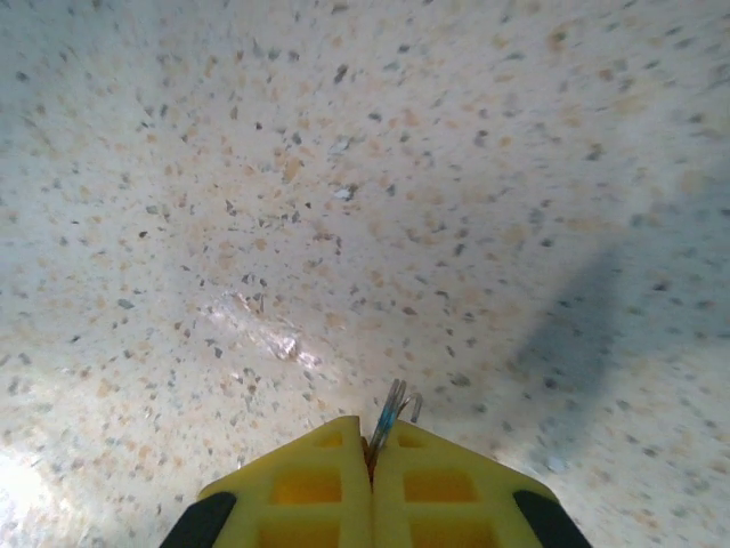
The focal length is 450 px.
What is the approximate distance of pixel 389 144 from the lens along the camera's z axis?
0.337 ft

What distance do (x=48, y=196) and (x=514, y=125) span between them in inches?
4.81

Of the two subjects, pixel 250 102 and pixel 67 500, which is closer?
pixel 250 102

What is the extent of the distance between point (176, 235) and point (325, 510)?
0.270 ft

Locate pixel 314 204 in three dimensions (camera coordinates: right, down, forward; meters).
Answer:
(-0.013, -0.018, 0.108)

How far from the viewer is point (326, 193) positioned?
0.351ft

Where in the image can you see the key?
(390,413)

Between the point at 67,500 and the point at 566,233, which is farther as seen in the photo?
the point at 67,500

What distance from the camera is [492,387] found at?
0.348 ft

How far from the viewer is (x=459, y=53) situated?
0.320 feet

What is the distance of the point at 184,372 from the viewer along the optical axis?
12.0cm

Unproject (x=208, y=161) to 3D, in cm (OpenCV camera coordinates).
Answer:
(-4.0, -2.9, 11.1)

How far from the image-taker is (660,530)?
0.339 feet

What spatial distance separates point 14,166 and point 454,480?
0.449 ft

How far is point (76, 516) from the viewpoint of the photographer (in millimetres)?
133

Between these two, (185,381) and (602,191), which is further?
(185,381)

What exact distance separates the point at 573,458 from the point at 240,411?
0.08 meters

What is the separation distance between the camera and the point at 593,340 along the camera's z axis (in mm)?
101
